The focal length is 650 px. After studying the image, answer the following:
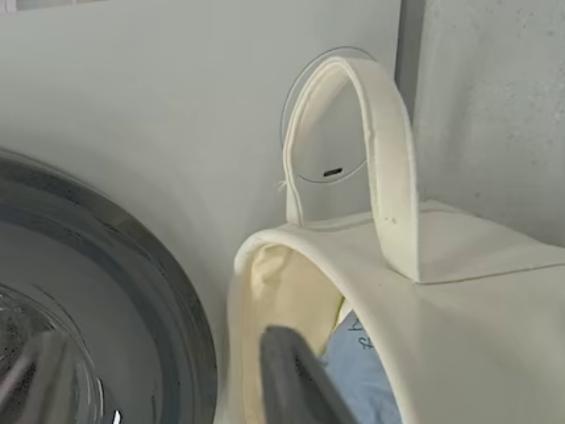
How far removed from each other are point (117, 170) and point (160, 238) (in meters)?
0.07

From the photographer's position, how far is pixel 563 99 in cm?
49.1

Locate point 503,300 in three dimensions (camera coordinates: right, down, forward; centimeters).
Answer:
(12.7, 5.2, 40.3)

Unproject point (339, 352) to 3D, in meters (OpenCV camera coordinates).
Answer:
(0.037, 0.094, 0.442)

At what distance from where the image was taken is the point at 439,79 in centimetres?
57.7

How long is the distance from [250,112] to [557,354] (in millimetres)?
266

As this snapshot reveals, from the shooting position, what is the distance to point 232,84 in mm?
492

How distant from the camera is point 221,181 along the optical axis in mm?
515

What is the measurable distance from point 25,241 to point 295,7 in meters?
0.26

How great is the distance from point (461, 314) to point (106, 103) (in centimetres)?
26.5

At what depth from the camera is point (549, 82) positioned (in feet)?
1.63

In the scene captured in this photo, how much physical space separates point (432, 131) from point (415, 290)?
24.4cm

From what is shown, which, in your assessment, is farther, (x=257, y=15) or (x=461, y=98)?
(x=461, y=98)

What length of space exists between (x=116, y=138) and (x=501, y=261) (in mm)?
265

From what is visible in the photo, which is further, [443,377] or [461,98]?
[461,98]

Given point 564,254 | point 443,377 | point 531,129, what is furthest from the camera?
point 531,129

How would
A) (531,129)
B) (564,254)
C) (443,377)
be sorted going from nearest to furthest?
(443,377), (564,254), (531,129)

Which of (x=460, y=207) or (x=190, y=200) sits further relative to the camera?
(x=460, y=207)

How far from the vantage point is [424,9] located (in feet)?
1.88

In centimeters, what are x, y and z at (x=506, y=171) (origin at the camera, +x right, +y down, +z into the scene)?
(17.0, -3.0, 54.2)

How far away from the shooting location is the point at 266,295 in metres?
0.54

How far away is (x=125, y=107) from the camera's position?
0.45 meters

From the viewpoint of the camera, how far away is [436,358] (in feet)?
1.23
